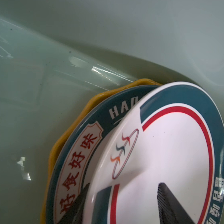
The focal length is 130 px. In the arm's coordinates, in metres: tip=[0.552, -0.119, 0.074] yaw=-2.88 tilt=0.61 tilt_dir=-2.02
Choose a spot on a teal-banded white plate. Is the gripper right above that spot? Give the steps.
Teal-banded white plate: pixel (169, 144)
Where the gripper would land: (121, 185)
Gap right in the image ≈ 0.054 m
Gap up in the image ≈ 0.021 m
Image right, in the arm's axes = (cos(yaw), sin(yaw)) = (cos(-2.88), sin(-2.88)) = (-0.966, -0.259)
Image up, in the arm's axes = (-sin(yaw), cos(yaw)) = (0.259, -0.966)
Move = gap right * image right + gap up * image up = 0.054 * (-0.966, -0.259) + 0.021 * (0.259, -0.966) = (-0.047, -0.034) m
Target = tip + move = (0.552, -0.119) + (-0.047, -0.034) = (0.505, -0.153) m
Length of the move = sqrt((-0.047)^2 + (-0.034)^2) = 0.058 m
Lined up (within 0.02 m)? 0.058 >= 0.02, so no
